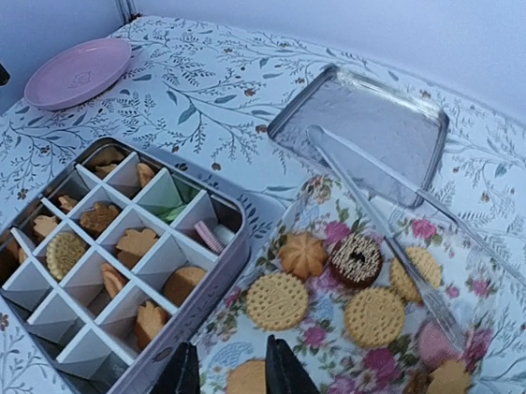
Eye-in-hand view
Q1. Which half of a non-mirrored copy of this photo contains the part of the grey metal tray @ (398, 126), left or right?
A. right
B. left
A1. A

Q2. Suppose the pink cookie @ (435, 350) was the goal and the gripper had been traveling to the left as the camera sees it. Has it stopped short or overshot?
A. overshot
B. stopped short
A2. A

